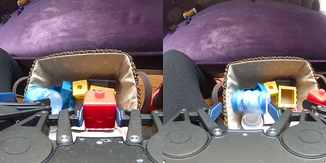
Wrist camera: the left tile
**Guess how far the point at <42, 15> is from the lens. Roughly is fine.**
37 centimetres, roughly.

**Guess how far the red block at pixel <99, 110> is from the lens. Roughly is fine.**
11 centimetres, roughly.

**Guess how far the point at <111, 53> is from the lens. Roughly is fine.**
23 centimetres, roughly.

